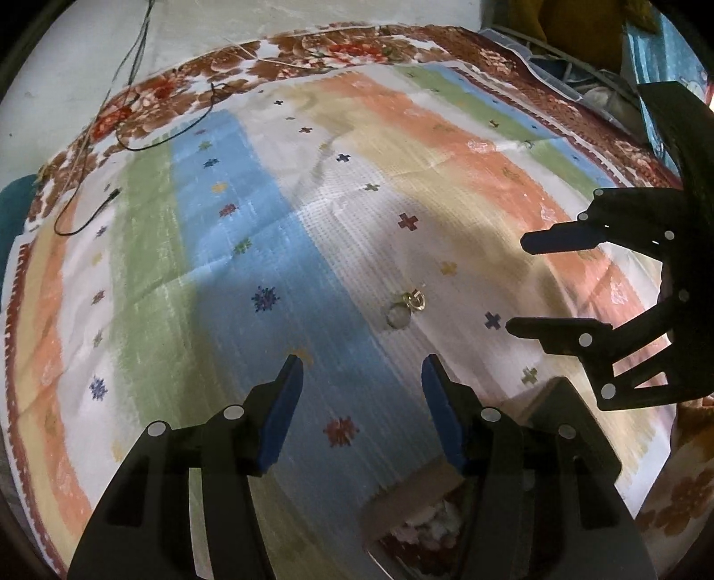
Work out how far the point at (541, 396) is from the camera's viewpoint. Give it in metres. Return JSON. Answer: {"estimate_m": 0.117}
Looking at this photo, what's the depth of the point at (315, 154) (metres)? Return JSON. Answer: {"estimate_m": 0.299}
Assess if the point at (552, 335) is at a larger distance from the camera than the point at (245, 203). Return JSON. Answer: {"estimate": false}
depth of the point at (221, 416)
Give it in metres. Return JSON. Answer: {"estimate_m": 0.072}
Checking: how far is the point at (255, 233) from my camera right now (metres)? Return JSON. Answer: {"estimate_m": 0.237}
